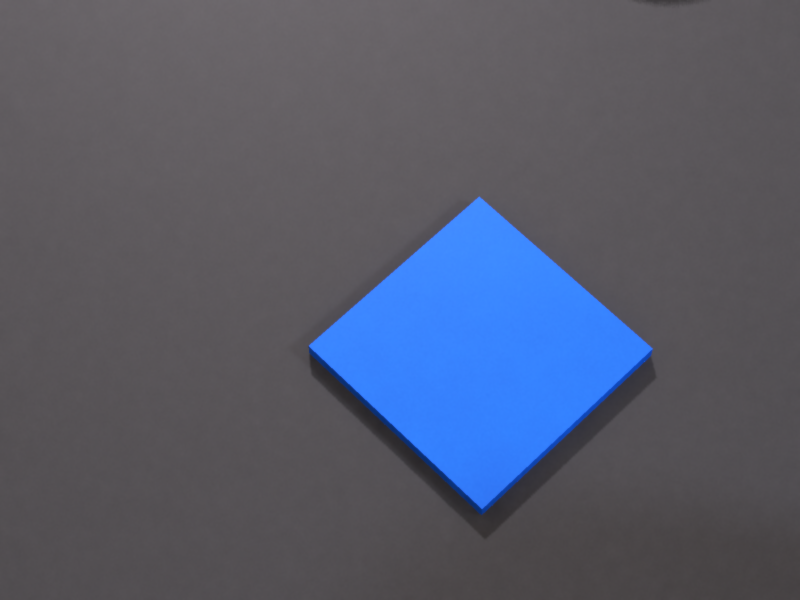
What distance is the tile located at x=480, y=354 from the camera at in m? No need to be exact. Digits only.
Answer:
0.47
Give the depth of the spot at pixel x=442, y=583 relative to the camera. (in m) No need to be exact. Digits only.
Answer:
0.46
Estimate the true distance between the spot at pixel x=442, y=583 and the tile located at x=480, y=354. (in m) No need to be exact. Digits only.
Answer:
0.05
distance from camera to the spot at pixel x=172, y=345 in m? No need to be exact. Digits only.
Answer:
0.48
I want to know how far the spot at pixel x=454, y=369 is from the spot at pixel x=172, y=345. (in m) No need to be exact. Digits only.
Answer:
0.06
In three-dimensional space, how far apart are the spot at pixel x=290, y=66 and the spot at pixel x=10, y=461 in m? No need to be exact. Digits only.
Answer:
0.12
